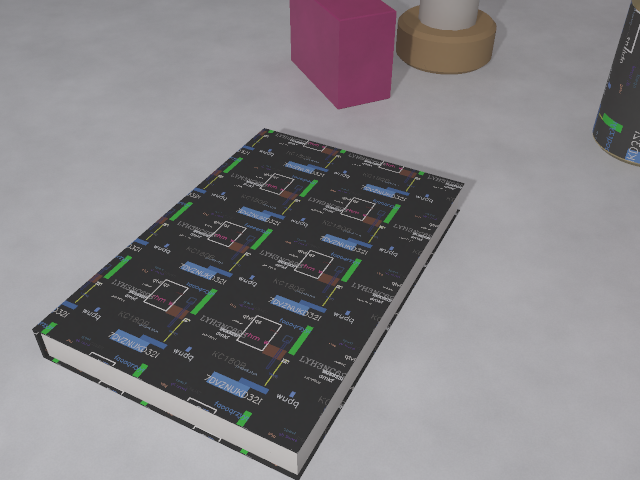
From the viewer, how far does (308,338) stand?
0.326 meters

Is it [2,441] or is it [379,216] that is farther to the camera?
[379,216]

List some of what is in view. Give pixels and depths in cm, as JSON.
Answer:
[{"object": "book", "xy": [259, 295], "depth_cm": 34.9}]

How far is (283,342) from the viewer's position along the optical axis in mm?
324

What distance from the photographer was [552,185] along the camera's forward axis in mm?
466

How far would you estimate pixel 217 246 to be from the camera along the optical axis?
38.0 centimetres

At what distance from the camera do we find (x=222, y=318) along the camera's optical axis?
13.24 inches

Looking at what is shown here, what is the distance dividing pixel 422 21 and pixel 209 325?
387mm

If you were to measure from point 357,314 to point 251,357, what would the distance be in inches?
2.32

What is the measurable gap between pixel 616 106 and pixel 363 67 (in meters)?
0.191

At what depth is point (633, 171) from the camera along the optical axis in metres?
0.479

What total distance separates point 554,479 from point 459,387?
6.0 cm

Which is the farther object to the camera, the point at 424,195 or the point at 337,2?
the point at 337,2

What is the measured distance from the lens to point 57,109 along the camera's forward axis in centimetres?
54.8

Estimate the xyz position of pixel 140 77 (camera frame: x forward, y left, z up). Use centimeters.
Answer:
(59.4, 16.0, 14.5)

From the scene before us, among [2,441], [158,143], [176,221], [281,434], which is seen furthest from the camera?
[158,143]

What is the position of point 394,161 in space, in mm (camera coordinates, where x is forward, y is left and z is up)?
(489, -55, 58)

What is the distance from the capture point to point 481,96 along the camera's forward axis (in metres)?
0.567
